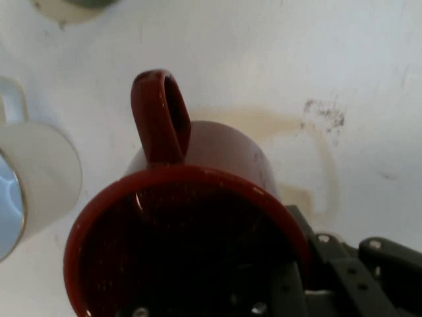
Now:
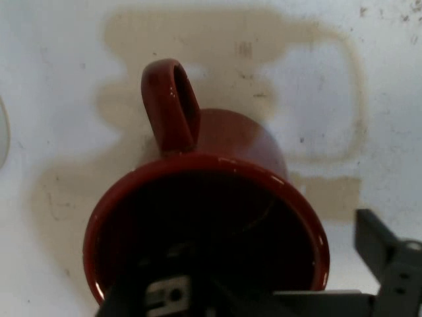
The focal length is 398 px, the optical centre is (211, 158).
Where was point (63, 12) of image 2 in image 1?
[123, 116]
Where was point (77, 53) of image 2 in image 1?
[128, 140]
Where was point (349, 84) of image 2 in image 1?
[295, 168]
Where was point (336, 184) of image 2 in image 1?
hidden
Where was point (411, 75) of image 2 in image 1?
[334, 165]
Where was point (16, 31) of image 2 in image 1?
[94, 125]
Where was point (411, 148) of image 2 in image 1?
[339, 213]
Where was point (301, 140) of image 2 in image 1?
hidden
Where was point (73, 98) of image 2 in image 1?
[122, 167]
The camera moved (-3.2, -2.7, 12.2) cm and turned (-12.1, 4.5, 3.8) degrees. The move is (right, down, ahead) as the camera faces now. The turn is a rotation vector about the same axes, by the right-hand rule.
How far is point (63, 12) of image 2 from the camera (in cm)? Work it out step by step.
In image 1: (123, 116)
Lens distortion: small
Corrected for the turn = (123, 116) rotated by (12.1, -4.5, -3.8) degrees = (79, 33)
Disparity in y = 33 − 12 = 21 px
Pixels from centre = 33 − 158 = -125 px
Depth = (focal length × move down − pixels from centre × move ahead) ÷ disparity = (398 × (-2.7) − (-125) × 12.2) ÷ 21 = (-1074.6 − (-1525)) ÷ 21 = 450.4 ÷ 21 = 21.4 cm
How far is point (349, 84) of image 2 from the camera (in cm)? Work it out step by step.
In image 1: (295, 168)
Lens distortion: small
Corrected for the turn = (295, 168) rotated by (12.1, -4.5, -3.8) degrees = (262, 79)
Disparity in x = 262 − 349 = -87 px
Pixels from centre = 262 − 211 = 51 px
Depth = (focal length × move right − pixels from centre × move ahead) ÷ disparity = (398 × (-3.2) − 51 × 12.2) ÷ (-87) = (-1273.6 − 622.2) ÷ (-87) = -1895.8 ÷ (-87) = 21.8 cm
